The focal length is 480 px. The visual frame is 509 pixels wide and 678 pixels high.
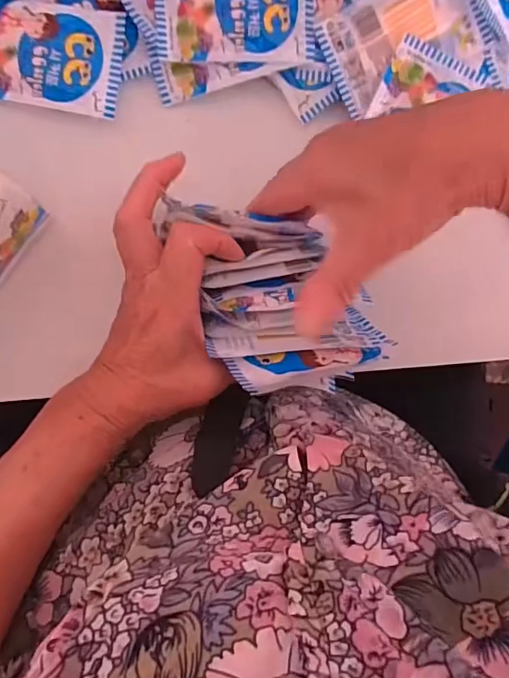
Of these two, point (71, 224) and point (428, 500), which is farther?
point (71, 224)

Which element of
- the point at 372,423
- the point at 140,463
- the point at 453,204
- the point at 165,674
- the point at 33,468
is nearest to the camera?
the point at 165,674

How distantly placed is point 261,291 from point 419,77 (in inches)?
7.34

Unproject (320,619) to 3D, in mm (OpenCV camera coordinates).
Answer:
(26, 110, 189)

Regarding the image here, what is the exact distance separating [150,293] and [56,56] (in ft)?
0.576

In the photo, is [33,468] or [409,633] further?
[33,468]

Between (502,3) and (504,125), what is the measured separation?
0.186m

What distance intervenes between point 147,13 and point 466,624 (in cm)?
37.8

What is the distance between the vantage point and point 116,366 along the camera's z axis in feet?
0.914

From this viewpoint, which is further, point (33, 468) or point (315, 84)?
point (315, 84)

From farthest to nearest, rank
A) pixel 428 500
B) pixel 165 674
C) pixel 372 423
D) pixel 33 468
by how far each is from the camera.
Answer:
pixel 372 423 → pixel 33 468 → pixel 428 500 → pixel 165 674

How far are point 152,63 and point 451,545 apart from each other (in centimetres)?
33.6

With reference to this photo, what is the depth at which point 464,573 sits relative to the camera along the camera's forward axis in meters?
0.200

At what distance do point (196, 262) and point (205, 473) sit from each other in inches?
4.70

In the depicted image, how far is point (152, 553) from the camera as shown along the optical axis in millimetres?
213

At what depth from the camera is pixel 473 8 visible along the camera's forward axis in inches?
12.35

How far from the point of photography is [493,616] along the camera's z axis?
0.185 metres

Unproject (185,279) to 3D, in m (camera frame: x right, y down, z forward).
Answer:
(-0.038, -0.033, 0.264)

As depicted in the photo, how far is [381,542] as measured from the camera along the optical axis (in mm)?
220

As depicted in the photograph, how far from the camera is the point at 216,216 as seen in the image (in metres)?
0.289

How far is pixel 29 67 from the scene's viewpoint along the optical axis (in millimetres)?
311

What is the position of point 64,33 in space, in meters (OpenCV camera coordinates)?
(-0.123, -0.197, 0.312)

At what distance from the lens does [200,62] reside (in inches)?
12.55
